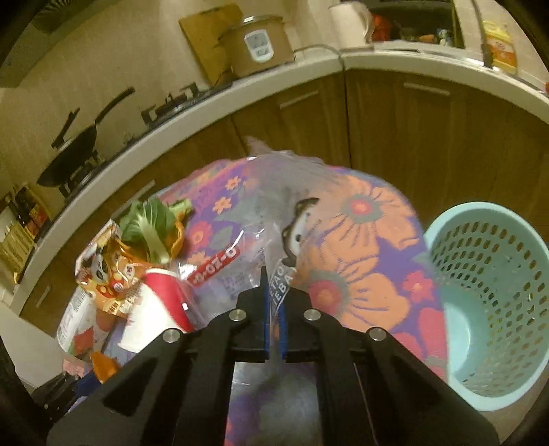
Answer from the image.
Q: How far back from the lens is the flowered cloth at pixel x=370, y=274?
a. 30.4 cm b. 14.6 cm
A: b. 14.6 cm
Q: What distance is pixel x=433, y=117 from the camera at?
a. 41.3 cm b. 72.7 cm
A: a. 41.3 cm
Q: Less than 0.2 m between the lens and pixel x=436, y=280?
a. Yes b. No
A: a. Yes
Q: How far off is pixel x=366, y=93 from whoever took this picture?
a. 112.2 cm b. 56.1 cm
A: b. 56.1 cm
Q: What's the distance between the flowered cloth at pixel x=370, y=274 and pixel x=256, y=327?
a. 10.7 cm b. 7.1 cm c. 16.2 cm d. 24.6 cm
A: a. 10.7 cm
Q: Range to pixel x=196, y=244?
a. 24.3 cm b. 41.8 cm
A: a. 24.3 cm
